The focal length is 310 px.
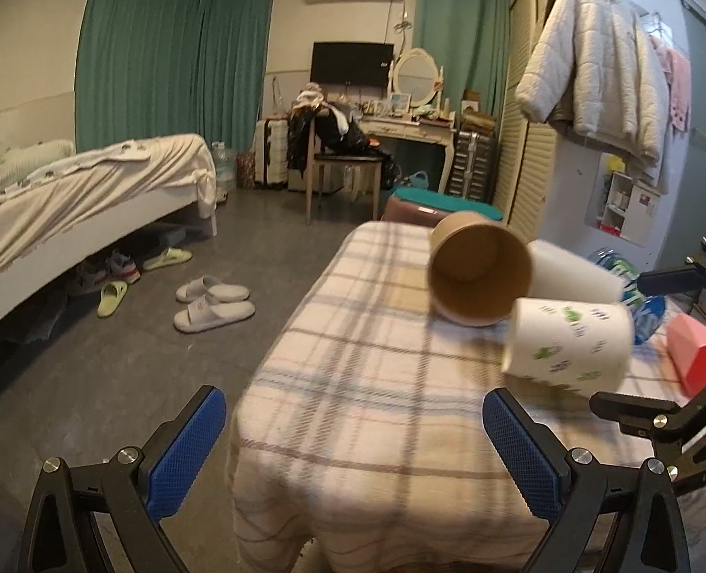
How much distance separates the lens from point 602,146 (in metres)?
0.835

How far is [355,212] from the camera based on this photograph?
222.4cm

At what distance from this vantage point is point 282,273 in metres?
1.366

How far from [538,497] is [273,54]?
3491 millimetres

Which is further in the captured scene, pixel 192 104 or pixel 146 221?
pixel 192 104

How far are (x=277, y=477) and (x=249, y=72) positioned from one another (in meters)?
3.582

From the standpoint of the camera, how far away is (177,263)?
1.381 metres

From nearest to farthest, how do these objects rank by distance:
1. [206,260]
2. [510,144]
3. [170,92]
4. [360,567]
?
[360,567] < [206,260] < [510,144] < [170,92]

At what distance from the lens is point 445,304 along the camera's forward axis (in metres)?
0.253

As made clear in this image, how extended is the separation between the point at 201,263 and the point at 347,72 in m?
2.149

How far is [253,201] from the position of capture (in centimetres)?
236.6

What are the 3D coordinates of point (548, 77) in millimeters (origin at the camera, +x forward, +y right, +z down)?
(694, 627, -685)

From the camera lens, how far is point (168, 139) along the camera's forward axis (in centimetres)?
124.7

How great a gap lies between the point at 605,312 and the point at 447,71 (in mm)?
2775

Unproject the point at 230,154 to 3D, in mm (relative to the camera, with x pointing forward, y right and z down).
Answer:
(2547, -1116, -1219)

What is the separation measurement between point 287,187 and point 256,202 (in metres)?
0.454

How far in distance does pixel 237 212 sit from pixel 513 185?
1897 mm

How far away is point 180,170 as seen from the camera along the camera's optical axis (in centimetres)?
127.8

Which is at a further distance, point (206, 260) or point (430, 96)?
point (430, 96)

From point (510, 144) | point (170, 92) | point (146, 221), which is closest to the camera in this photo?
point (146, 221)

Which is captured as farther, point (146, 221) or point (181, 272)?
point (181, 272)

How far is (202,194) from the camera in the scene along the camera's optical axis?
4.778ft

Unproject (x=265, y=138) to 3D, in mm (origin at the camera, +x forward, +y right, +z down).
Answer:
(2480, -769, -1315)
